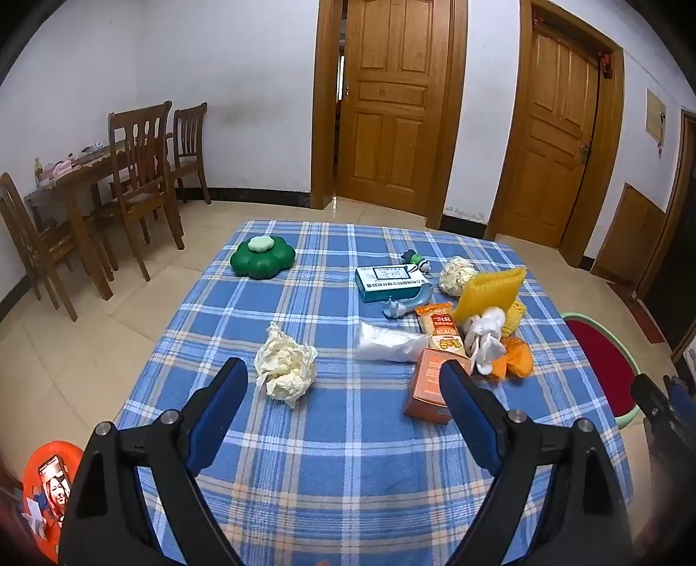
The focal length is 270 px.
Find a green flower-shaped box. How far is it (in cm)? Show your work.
Location: (262, 257)
Endpoints: (230, 257), (295, 257)
Size in the image = 295 - 230 = 65 px
Actual size ≈ 9.5 cm
Distance from the camera = focal length · actual size / size in the image = 270 · 9.5 / 65 = 39.5 cm
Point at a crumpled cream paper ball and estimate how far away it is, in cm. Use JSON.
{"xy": [285, 365], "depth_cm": 21.9}
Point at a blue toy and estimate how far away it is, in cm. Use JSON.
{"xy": [403, 304], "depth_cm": 31.8}
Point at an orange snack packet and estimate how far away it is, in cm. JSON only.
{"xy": [442, 329], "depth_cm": 27.4}
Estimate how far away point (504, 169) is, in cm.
144.3
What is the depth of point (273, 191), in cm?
197.2
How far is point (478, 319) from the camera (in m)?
0.25
